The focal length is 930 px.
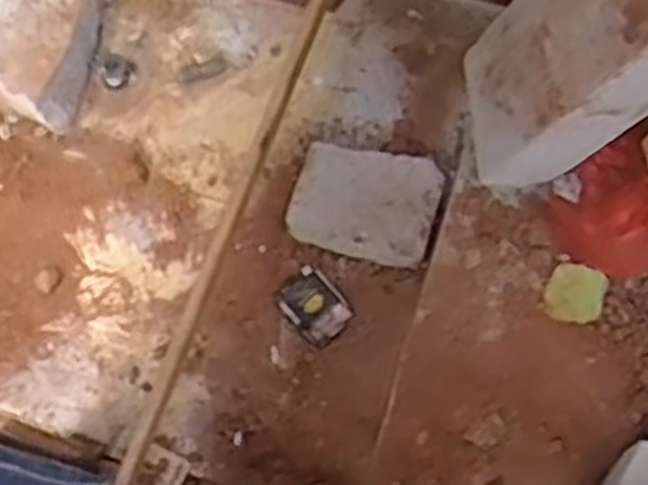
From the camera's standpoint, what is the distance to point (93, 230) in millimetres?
1370

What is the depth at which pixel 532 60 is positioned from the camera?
111.7cm

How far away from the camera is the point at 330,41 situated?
143.4 cm

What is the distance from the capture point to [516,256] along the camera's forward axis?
126.1 centimetres

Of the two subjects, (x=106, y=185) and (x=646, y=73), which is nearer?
(x=646, y=73)

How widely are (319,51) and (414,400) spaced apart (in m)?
0.552

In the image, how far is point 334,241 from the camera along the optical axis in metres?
1.319

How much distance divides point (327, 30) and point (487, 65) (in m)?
0.302

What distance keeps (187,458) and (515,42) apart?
0.707 metres

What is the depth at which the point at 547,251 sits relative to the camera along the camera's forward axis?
1257 millimetres

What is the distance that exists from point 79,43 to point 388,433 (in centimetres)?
72.5

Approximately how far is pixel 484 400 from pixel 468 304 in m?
0.129

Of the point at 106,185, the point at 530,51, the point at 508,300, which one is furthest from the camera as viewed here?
the point at 106,185

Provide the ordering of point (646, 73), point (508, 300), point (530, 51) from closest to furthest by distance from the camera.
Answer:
point (646, 73), point (530, 51), point (508, 300)

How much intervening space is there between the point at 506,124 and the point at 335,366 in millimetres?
410

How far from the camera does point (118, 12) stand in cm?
147.3

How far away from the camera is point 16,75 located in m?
1.329

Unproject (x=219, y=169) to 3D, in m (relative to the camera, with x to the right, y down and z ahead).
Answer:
(-0.158, -0.111, 1.405)

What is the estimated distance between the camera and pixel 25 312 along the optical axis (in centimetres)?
133.0

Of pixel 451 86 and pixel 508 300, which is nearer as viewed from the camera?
pixel 508 300

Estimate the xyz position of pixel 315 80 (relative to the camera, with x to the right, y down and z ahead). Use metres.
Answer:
(-0.013, -0.250, 1.439)

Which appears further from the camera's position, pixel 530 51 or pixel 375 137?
pixel 375 137

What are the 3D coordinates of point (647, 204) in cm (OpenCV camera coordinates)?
(39.5, -4.6, 115.6)
